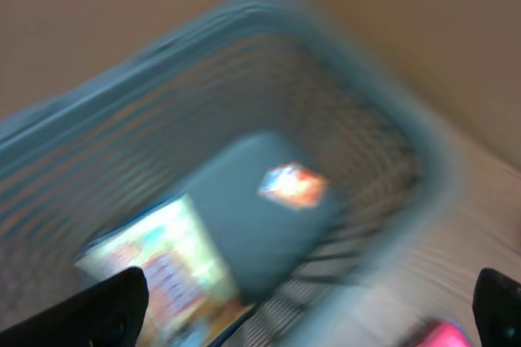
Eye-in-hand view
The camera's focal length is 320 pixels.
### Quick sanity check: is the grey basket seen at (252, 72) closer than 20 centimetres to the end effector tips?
no

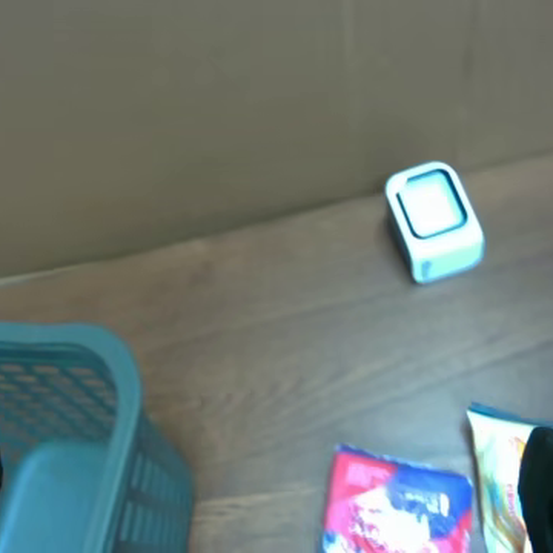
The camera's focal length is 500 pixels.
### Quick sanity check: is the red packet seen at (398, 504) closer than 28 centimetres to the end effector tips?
no

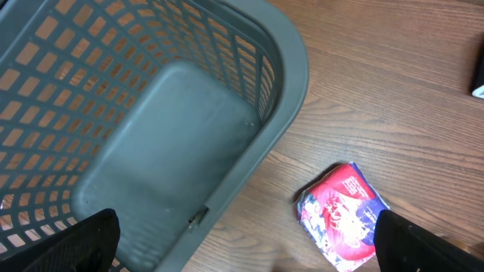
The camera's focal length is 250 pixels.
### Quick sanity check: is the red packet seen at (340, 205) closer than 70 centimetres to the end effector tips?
yes

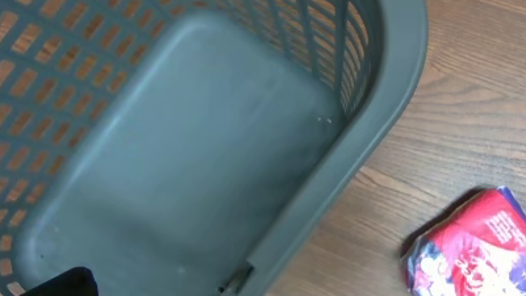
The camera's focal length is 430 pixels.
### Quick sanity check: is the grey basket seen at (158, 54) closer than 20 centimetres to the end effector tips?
no

